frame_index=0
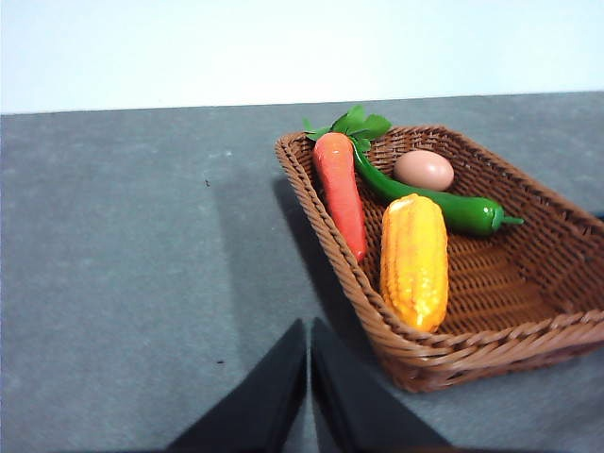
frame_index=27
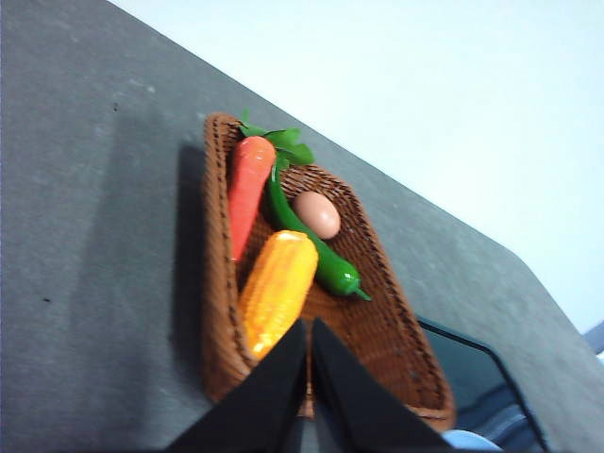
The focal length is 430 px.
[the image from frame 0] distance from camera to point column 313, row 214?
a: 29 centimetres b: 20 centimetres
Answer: a: 29 centimetres
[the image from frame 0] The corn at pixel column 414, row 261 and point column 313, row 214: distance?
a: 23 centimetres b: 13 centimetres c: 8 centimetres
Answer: c: 8 centimetres
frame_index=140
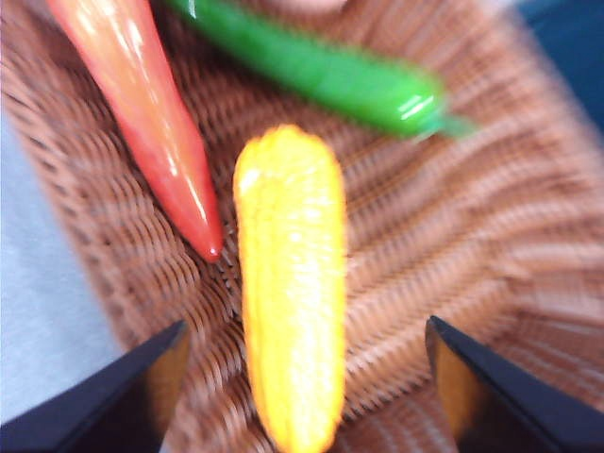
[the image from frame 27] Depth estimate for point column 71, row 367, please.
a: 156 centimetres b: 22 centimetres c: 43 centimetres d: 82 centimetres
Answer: b: 22 centimetres
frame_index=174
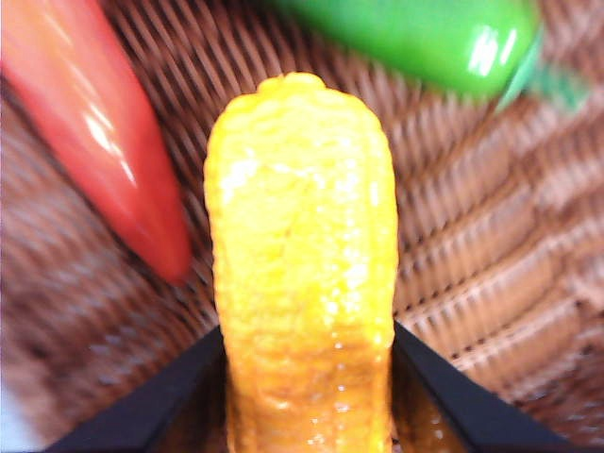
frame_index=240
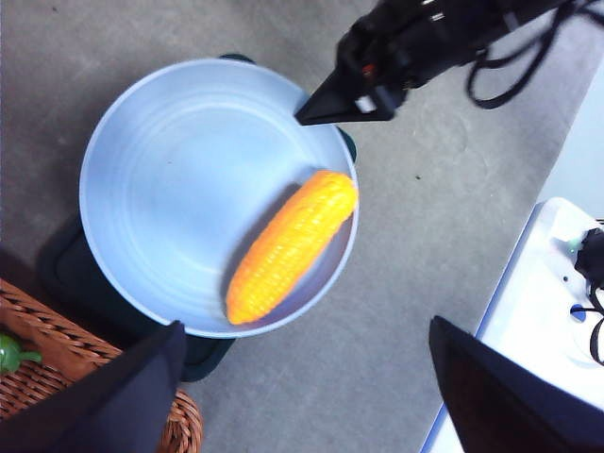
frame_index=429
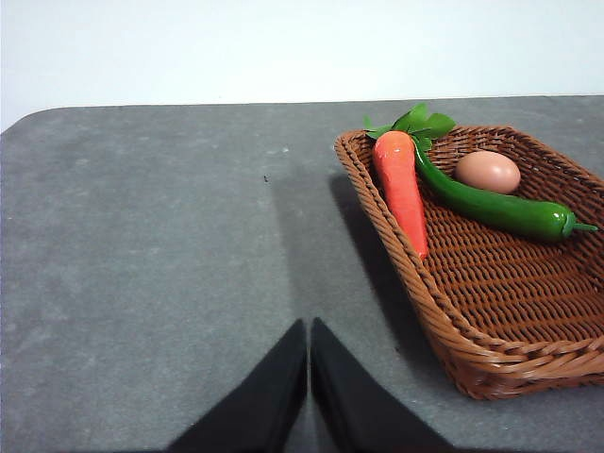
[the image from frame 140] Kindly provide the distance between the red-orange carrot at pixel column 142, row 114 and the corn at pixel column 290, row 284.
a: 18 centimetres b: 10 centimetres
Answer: b: 10 centimetres
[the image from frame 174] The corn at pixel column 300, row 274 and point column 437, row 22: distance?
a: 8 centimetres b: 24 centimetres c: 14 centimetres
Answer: a: 8 centimetres
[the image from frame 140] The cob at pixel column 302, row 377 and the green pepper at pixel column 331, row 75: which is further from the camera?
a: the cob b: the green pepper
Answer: b: the green pepper
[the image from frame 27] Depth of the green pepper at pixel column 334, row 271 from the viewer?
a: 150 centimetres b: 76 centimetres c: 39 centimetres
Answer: c: 39 centimetres
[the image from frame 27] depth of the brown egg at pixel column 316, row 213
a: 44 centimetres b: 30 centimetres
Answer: a: 44 centimetres
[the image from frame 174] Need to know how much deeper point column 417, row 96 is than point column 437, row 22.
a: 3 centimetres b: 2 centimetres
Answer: a: 3 centimetres
